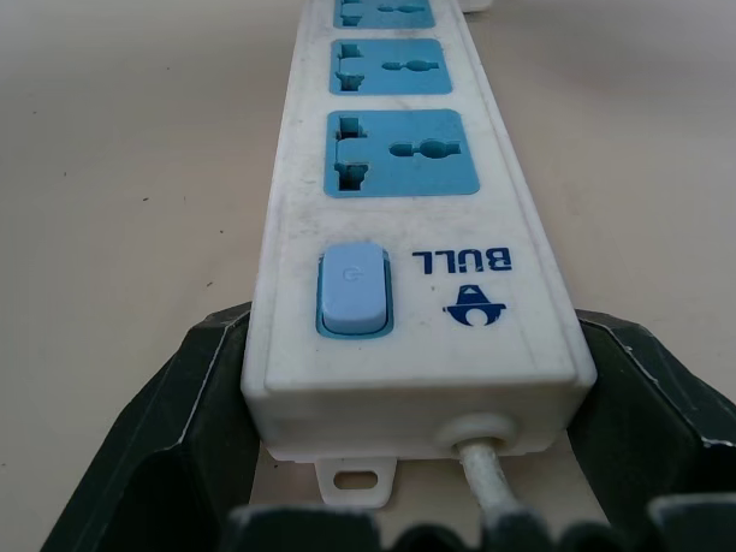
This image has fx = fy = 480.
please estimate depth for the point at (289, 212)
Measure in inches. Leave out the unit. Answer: 3.7
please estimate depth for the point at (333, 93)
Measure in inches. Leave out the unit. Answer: 4.8
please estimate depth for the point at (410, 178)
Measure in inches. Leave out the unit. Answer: 3.9
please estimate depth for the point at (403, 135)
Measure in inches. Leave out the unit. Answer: 4.3
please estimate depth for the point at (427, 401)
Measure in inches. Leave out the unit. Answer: 2.8
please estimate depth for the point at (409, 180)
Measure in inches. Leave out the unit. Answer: 3.9
